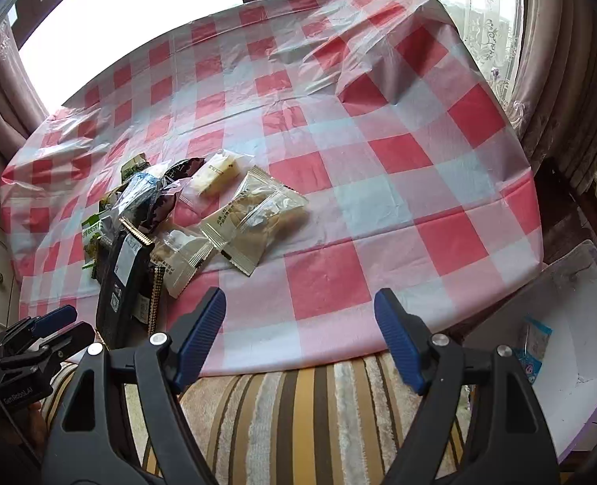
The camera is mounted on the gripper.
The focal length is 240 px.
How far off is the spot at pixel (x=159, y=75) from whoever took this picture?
The depth is 36.5cm.
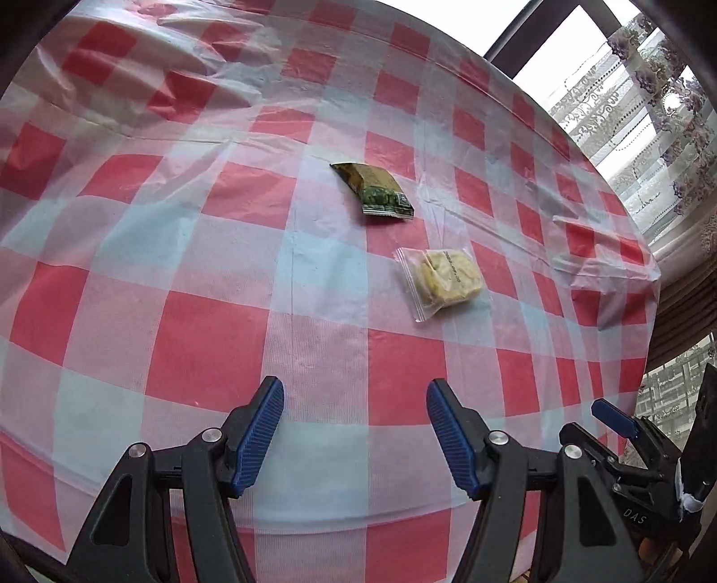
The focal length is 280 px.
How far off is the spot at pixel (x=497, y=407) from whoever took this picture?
The depth is 17.3cm.
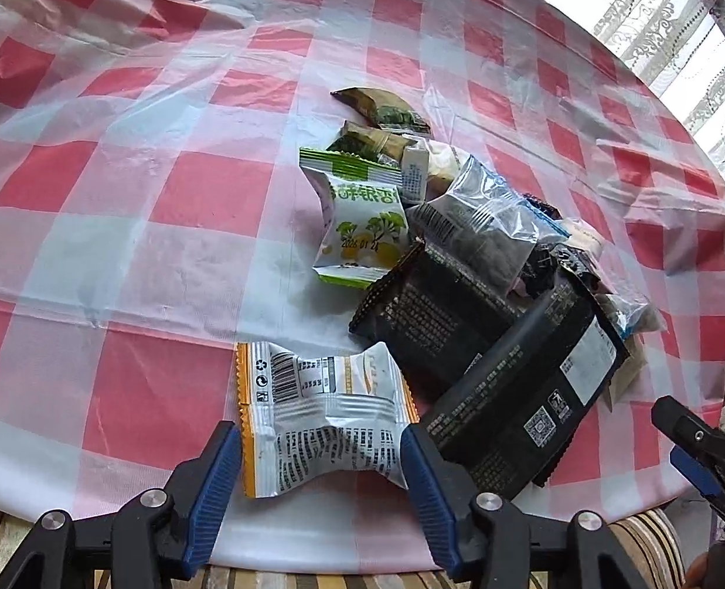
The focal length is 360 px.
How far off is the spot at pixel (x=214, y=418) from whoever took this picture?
The depth is 12.4cm.
